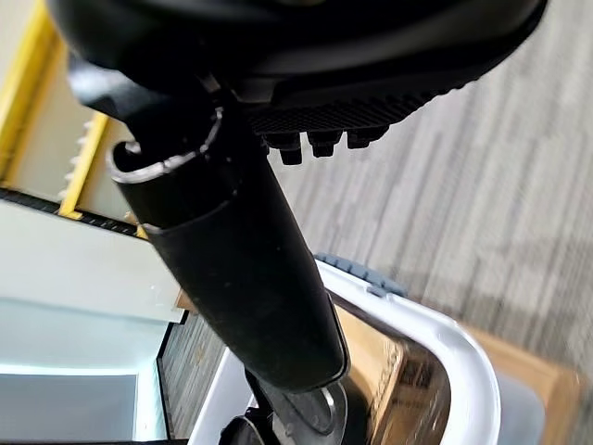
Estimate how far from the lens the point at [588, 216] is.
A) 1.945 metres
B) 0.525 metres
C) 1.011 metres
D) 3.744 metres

B) 0.525 metres

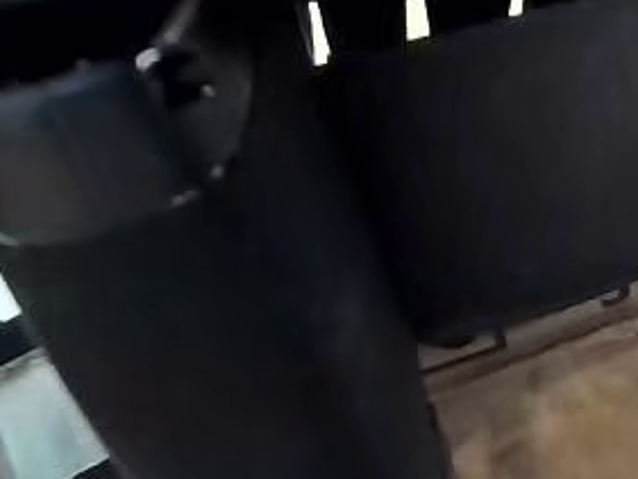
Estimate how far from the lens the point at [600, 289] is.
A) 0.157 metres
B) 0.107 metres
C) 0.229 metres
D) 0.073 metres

D) 0.073 metres

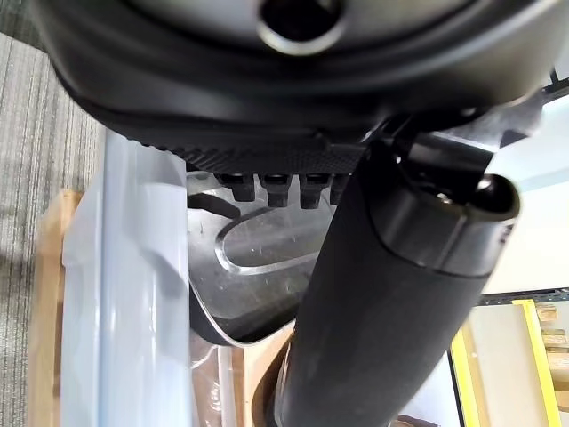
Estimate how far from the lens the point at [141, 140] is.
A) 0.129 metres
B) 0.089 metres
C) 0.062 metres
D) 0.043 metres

C) 0.062 metres

